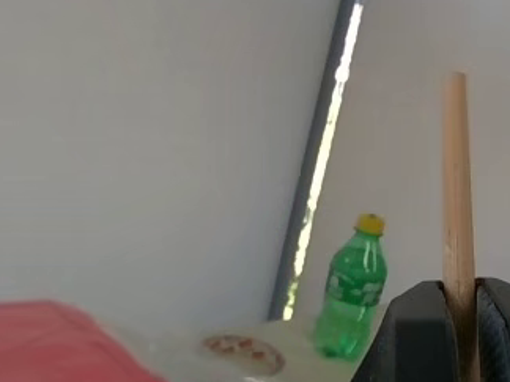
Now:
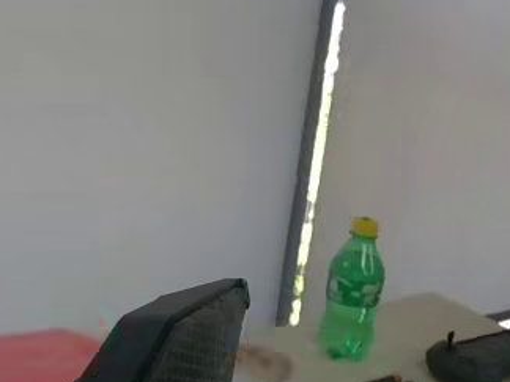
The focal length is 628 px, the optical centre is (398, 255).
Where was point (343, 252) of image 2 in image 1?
[346, 248]
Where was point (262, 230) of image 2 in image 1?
[261, 225]
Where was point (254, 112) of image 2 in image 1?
[263, 105]
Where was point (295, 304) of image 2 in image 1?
[289, 300]
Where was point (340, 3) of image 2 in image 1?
[358, 8]
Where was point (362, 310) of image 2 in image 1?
[362, 309]
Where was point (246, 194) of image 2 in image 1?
[248, 187]
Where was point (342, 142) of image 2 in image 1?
[348, 143]
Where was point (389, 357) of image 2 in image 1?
hidden
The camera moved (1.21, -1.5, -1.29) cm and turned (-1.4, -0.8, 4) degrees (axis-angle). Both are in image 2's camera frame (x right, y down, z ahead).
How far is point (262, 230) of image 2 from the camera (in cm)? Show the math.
In image 1: (261, 225)
Lens distortion: small
Without the rotation = (261, 225) rotated by (1.4, 0.8, -4) degrees = (268, 219)
Parallax in y = 219 - 230 = -11 px
Pixels from centre = 219 - 255 = -36 px
Depth = (focal length * move down - pixels from centre * move ahead) / parallax = (628 * (-1.5) - (-36) * (-1.29)) / (-11) = (-942 - 46.44) / (-11) = -988.44 / (-11) = 89.9 cm
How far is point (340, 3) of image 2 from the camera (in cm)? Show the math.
In image 1: (358, 8)
Lens distortion: small
Without the rotation = (358, 8) rotated by (1.4, 0.8, -4) degrees = (349, -6)
Parallax in x = 349 - 340 = 9 px, too small to triangulate
Depth ~ 87.2 cm
